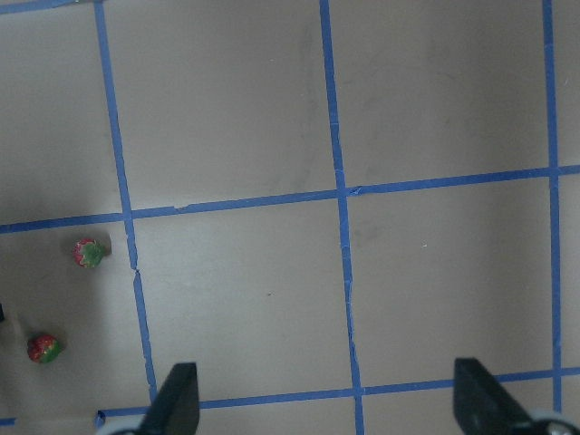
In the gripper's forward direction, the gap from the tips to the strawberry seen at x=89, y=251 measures 30 centimeters.
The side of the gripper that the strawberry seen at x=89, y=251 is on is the left.
